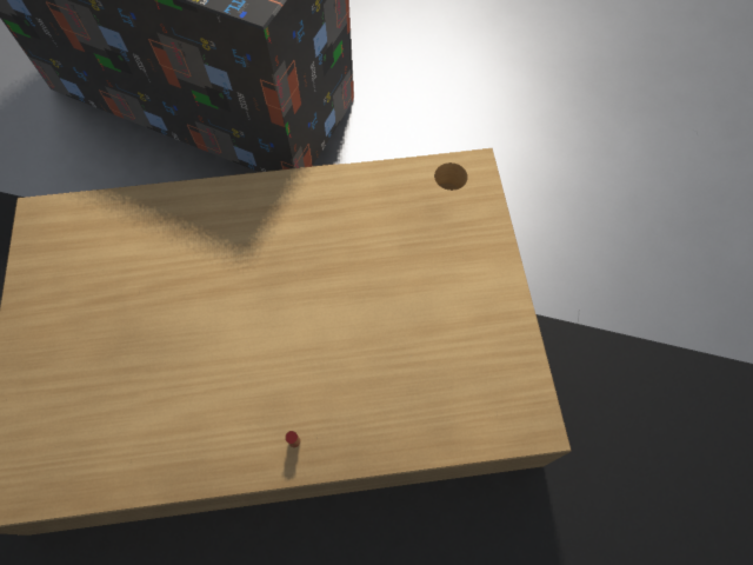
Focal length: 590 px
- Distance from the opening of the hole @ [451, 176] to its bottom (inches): 0.6 in
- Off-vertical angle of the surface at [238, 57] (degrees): 0 degrees
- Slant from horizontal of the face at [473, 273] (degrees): 0 degrees
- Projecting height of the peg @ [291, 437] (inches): 0.3 in
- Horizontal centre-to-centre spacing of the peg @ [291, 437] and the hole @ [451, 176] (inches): 5.2 in
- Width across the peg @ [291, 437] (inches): 0.2 in
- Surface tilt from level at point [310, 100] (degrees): 90 degrees
